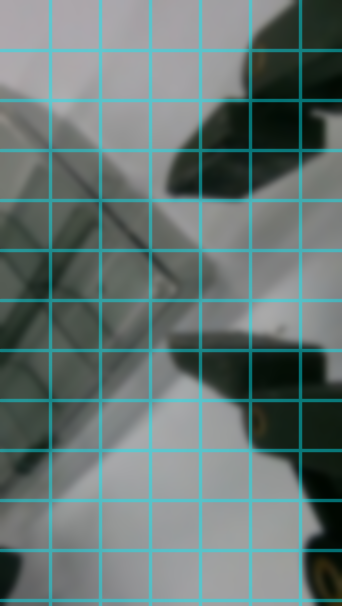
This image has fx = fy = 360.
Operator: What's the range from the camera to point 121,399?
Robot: From where the picture was taken, point 121,399 is about 18.0 centimeters away.
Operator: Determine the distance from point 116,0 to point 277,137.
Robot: The direct distance between point 116,0 and point 277,137 works out to 13.9 centimeters.
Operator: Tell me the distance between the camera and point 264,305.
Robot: From the look of it, point 264,305 is 14.0 centimeters from the camera.
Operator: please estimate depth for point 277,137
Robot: The range from the camera to point 277,137 is 7.1 centimeters.
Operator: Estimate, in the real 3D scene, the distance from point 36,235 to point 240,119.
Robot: The distance separating point 36,235 and point 240,119 is roughly 15.0 centimeters.
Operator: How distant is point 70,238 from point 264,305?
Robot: As the crow flies, point 264,305 to point 70,238 is 9.1 centimeters.
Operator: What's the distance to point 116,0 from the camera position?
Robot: Looking through the camera, point 116,0 is about 15.3 centimeters away.
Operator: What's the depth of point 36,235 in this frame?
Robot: The photo places point 36,235 at a depth of 19.0 centimeters.
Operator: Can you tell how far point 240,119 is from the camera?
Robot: Point 240,119 is at a depth of 6.7 centimeters.
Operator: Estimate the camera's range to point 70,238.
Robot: From where the picture was taken, point 70,238 is about 16.1 centimeters away.
